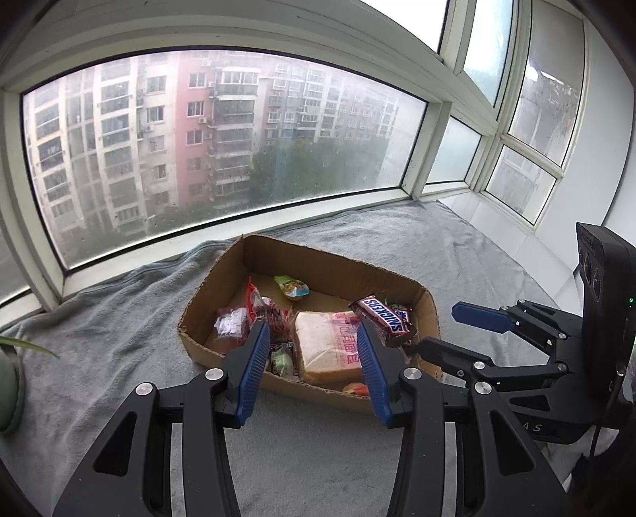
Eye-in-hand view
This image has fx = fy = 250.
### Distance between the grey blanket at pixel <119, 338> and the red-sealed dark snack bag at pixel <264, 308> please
19.3 cm

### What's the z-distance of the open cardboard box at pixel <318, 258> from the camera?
31.2 cm

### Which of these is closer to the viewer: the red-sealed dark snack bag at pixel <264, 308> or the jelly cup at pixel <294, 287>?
the red-sealed dark snack bag

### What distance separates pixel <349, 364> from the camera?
21.4 cm

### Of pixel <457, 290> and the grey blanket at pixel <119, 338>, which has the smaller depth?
the grey blanket at pixel <119, 338>

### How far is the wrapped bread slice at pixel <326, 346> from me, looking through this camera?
22.7 cm

